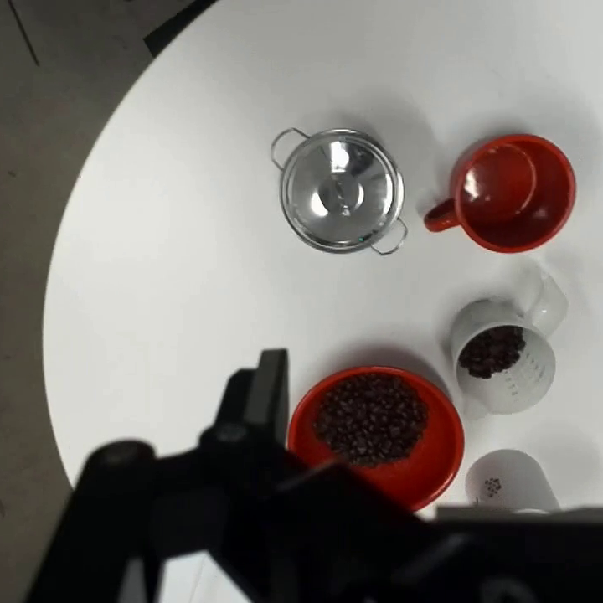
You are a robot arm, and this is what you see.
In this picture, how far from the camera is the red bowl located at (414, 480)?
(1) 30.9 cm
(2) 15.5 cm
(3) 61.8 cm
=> (3)
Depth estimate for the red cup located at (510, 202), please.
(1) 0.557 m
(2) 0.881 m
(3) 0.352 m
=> (1)
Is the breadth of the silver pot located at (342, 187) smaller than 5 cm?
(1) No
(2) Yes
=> (1)
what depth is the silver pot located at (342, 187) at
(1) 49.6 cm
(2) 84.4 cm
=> (1)
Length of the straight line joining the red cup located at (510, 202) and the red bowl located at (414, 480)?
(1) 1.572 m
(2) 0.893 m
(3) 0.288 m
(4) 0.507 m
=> (3)
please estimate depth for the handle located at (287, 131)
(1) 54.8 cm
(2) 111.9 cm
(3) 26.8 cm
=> (1)
